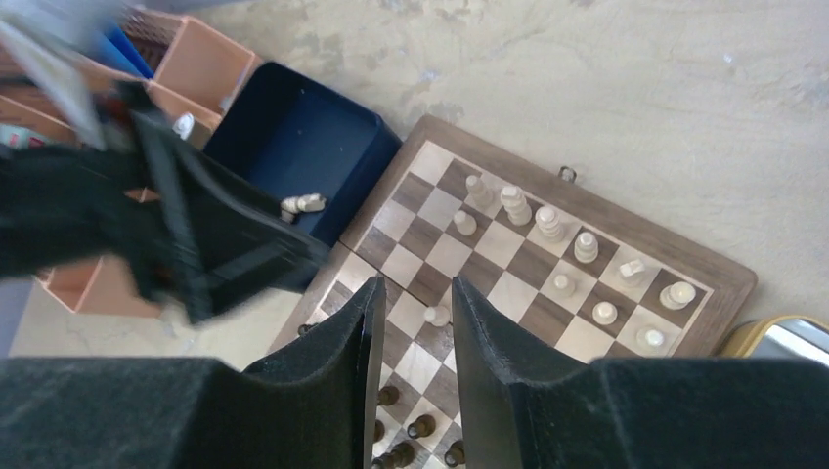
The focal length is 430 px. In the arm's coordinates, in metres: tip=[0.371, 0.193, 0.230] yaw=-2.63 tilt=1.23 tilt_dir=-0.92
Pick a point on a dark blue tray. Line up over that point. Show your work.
Dark blue tray: at (300, 141)
Going straight down, the gripper lands at: (523, 335)
Offset right in the picture ≈ -0.226 m
Offset up in the picture ≈ 0.220 m
Picture right, in the arm's axes = (cos(yaw), sin(yaw)) = (cos(-2.63), sin(-2.63)) = (-0.872, -0.490)
Picture up, in the arm's axes = (-sin(yaw), cos(yaw)) = (0.490, -0.872)
Move = offset right × picture right + offset up × picture up = -0.226 × (-0.872, -0.490) + 0.220 × (0.490, -0.872) = (0.305, -0.081) m
New position = tip + move = (0.371, 0.193) + (0.305, -0.081) = (0.676, 0.112) m
Length of the move = √(0.305² + (-0.081)²) = 0.316 m
Lined up before the move (within 0.02 m)? 0.316 ≥ 0.02, so no
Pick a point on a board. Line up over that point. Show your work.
Board: at (404, 243)
Going straight down, the gripper lands at: (523, 335)
Offset right in the picture ≈ -0.092 m
Offset up in the picture ≈ 0.079 m
Picture right, in the arm's axes = (cos(yaw), sin(yaw)) = (cos(-2.63), sin(-2.63)) = (-0.872, -0.490)
Picture up, in the arm's axes = (-sin(yaw), cos(yaw)) = (0.490, -0.872)
Move = offset right × picture right + offset up × picture up = -0.092 × (-0.872, -0.490) + 0.079 × (0.490, -0.872) = (0.119, -0.024) m
New position = tip + move = (0.371, 0.193) + (0.119, -0.024) = (0.490, 0.169) m
Length of the move = √(0.119² + (-0.024)²) = 0.121 m
Lined up before the move (within 0.02 m)? 0.121 ≥ 0.02, so no
